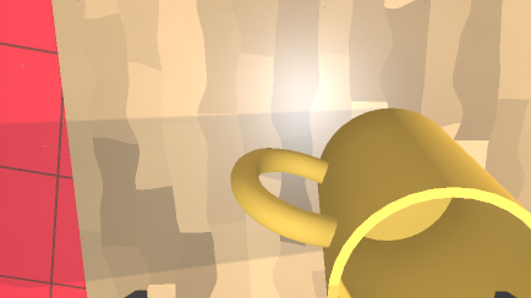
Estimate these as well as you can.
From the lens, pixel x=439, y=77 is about 0.222 m away.
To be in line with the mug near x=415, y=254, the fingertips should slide 0.044 m to the right.
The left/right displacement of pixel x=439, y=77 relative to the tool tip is 0.055 m to the right.
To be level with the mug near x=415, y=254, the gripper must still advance 0.075 m.
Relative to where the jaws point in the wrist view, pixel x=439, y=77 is 0.051 m up.
